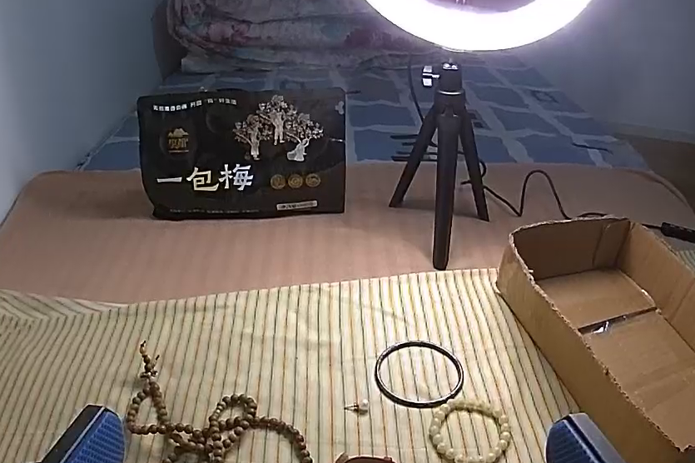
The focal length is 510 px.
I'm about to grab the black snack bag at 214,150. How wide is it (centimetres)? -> 14.3 centimetres
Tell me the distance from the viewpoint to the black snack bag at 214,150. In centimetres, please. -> 54.8 centimetres
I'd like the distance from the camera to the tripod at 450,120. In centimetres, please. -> 48.3 centimetres
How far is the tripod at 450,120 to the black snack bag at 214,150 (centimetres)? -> 25.6 centimetres
